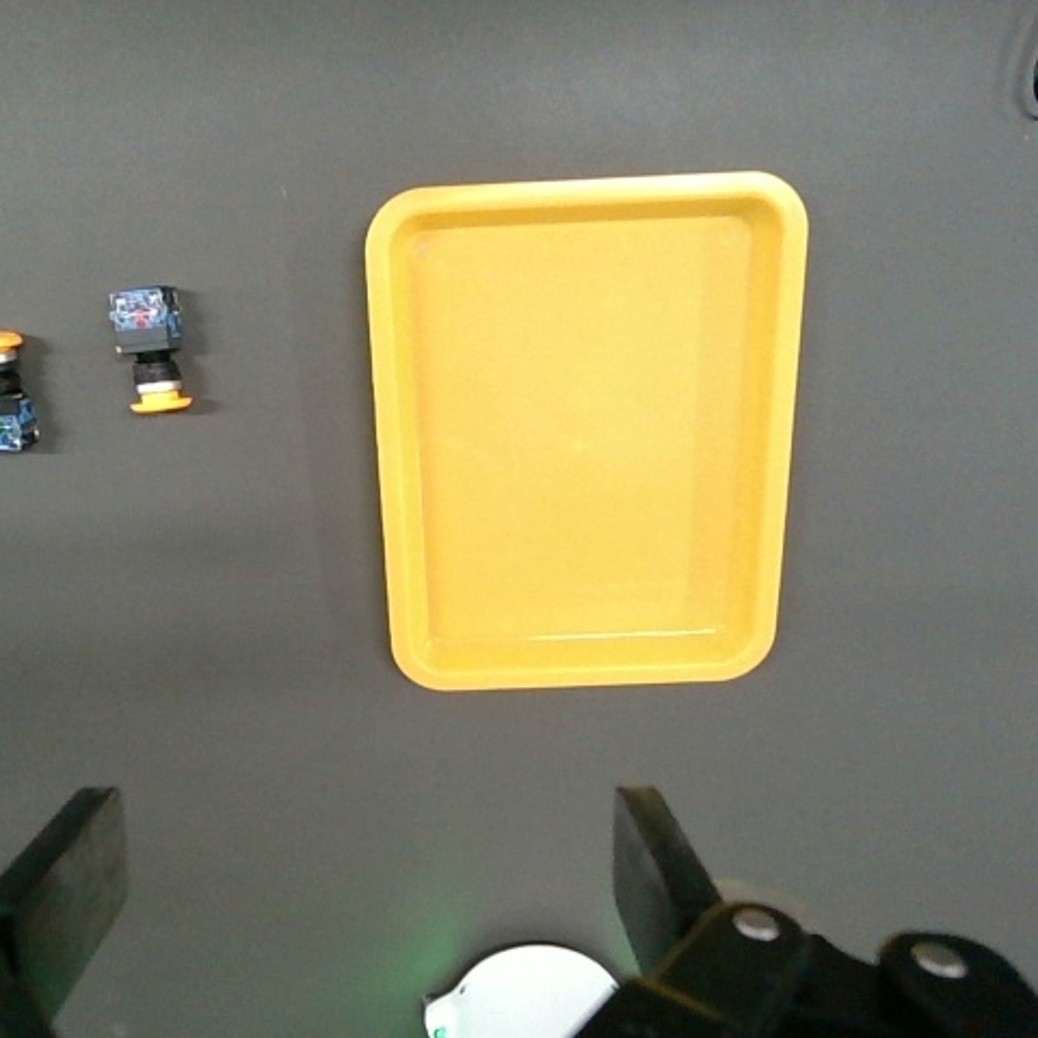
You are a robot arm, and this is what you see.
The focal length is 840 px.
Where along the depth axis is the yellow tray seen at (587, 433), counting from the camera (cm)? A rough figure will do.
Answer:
56 centimetres
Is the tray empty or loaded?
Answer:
Empty.
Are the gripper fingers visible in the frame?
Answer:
Yes, both are visible.
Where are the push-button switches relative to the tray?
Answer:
They're on the grey surface to the left of the tray.
